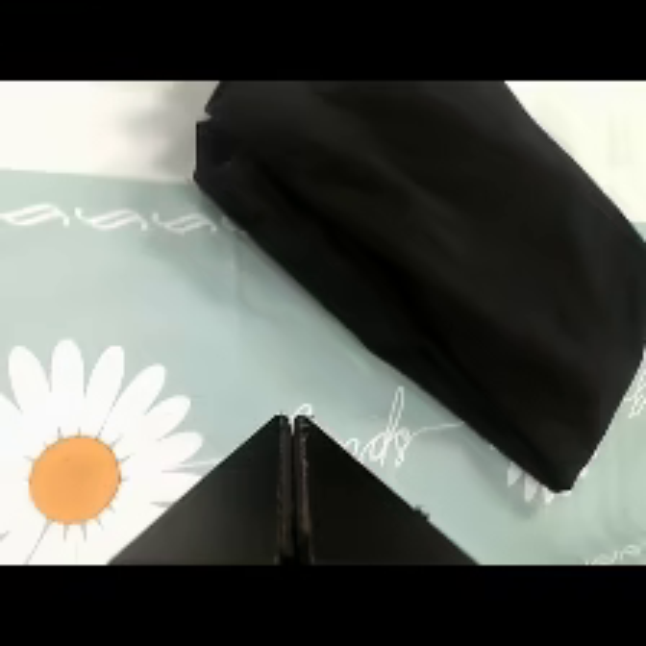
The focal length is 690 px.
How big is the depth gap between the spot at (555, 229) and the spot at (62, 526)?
5.9 inches
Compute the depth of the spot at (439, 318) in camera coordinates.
15.5 inches
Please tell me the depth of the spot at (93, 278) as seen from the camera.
11.9 inches
